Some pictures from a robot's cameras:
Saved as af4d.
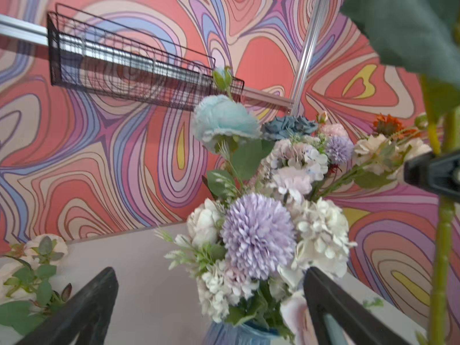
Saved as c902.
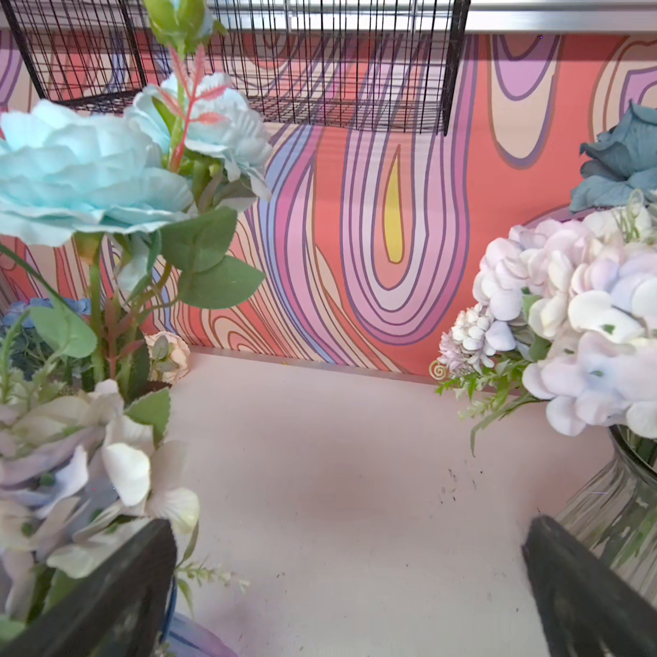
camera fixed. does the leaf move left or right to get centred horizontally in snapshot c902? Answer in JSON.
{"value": "right"}
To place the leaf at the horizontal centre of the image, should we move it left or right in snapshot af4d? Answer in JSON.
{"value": "right"}
